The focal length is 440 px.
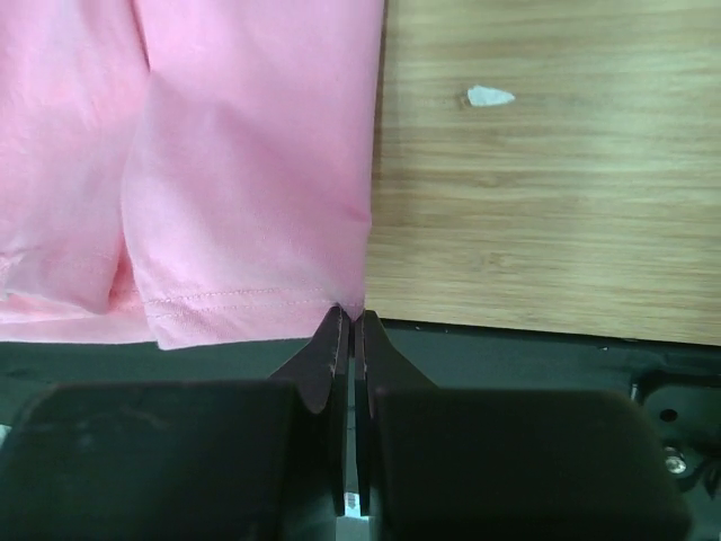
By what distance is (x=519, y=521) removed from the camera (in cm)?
2.9

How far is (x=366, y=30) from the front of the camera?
0.15 meters

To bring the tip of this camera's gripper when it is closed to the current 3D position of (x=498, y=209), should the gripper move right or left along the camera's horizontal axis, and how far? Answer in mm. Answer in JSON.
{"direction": "right", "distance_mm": 57}

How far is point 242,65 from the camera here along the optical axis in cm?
16.5

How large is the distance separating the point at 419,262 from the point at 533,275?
4.7 centimetres

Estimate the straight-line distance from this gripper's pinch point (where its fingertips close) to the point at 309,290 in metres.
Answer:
0.02

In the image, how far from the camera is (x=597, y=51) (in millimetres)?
146

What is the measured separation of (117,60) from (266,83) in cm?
6.5

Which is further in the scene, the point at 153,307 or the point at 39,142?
the point at 39,142

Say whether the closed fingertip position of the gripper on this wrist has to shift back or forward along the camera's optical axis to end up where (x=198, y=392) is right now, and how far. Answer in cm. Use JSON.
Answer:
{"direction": "back", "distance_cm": 11.5}

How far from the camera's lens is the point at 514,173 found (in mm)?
167

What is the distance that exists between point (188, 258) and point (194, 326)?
1.00 inches

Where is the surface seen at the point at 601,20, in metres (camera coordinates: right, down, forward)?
(0.078, -0.082, 0.143)

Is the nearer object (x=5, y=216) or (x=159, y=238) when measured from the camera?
(x=159, y=238)

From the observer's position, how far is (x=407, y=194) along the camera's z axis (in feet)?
0.59

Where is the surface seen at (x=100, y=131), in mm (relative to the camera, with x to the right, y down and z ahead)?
(-110, -58, 183)

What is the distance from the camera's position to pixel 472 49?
155mm

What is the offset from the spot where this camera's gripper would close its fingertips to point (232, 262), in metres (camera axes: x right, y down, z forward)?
(-0.042, -0.021, 0.002)

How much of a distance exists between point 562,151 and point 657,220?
0.143 feet

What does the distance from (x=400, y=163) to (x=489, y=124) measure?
0.04 m

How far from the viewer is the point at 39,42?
0.18 metres

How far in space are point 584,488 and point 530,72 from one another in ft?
0.51

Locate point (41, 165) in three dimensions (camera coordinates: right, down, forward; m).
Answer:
(-0.138, -0.045, 0.188)

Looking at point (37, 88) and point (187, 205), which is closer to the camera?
point (187, 205)

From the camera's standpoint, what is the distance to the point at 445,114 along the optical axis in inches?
6.51
